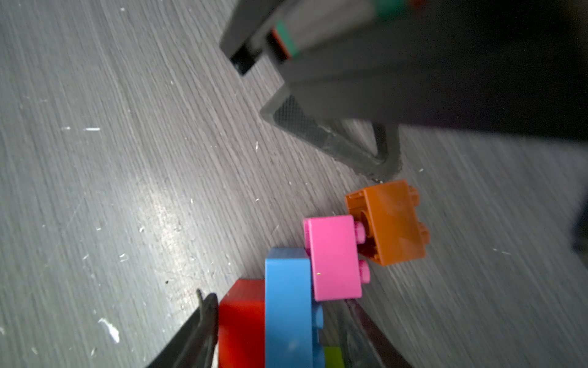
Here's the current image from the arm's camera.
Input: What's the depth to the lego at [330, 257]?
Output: 8.4 cm.
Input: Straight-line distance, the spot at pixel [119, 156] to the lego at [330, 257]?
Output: 14.0 cm.
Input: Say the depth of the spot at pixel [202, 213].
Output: 12.3 cm.
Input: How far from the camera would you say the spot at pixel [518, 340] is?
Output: 10.5 cm.
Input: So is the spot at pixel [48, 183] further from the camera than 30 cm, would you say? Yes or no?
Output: No.
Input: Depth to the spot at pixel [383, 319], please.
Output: 10.9 cm.
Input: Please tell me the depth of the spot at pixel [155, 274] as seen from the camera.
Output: 11.9 cm.
